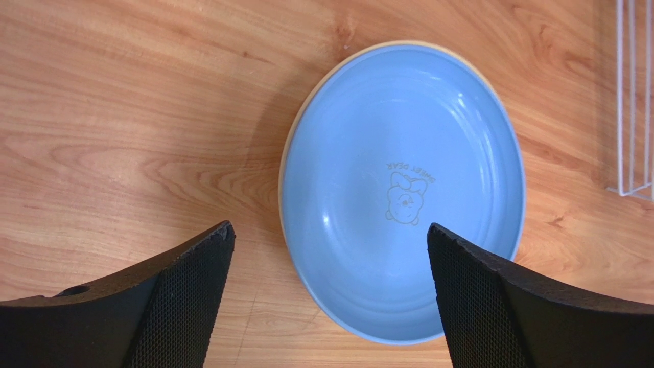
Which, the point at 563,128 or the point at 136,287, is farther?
the point at 563,128

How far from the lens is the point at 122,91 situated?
0.608 ft

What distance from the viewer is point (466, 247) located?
0.363 feet

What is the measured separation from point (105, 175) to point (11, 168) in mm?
41

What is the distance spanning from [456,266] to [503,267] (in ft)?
0.063

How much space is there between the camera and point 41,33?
170mm

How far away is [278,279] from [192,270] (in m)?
0.131

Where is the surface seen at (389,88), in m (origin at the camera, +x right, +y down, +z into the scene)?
(0.038, -0.066, 0.219)

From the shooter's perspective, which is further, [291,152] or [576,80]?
[576,80]

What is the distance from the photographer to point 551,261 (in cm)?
34.0

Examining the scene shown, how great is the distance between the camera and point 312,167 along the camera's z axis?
20.5cm

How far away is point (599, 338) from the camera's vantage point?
5.4 cm

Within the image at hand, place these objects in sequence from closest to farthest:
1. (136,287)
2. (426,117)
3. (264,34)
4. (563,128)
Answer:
1. (136,287)
2. (264,34)
3. (426,117)
4. (563,128)

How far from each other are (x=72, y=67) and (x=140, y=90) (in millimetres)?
33

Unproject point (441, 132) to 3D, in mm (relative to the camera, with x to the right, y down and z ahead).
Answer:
(80, -40, 241)

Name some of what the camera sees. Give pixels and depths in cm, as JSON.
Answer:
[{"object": "light blue plate", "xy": [399, 138], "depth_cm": 23.1}]

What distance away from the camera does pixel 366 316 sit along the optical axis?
0.704ft

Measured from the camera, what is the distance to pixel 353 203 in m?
0.223
